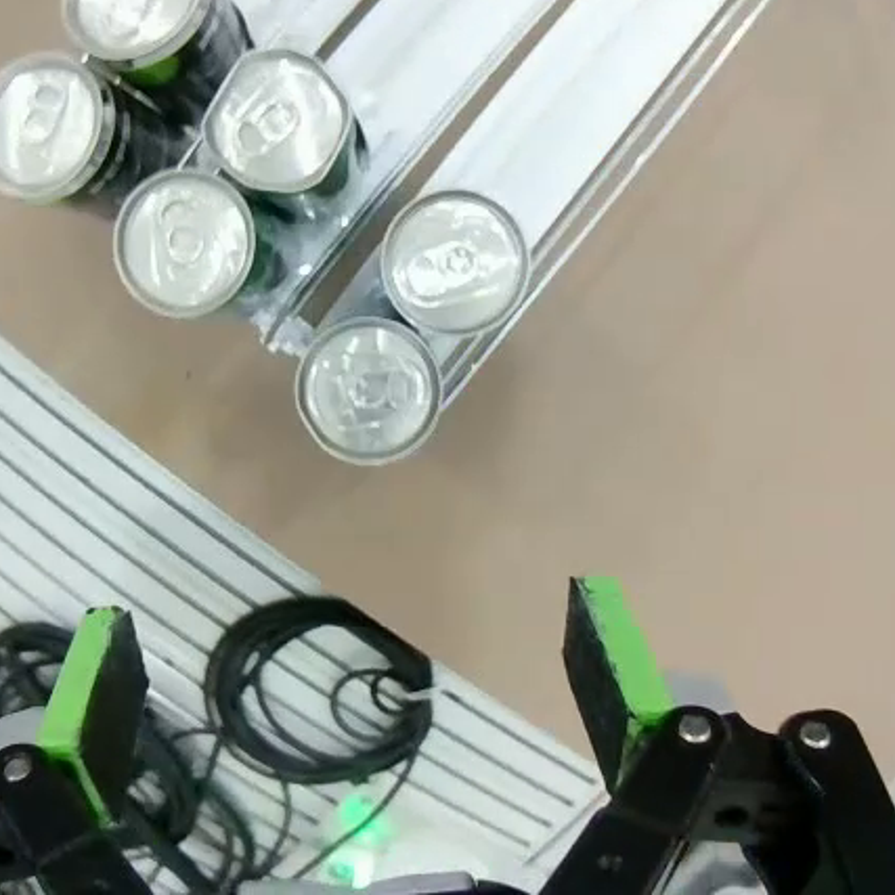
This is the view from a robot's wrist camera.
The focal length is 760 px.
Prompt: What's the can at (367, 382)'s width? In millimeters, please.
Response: Approximately 50 mm.

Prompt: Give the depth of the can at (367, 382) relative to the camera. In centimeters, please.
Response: Roughly 26.3 cm from the viewpoint.

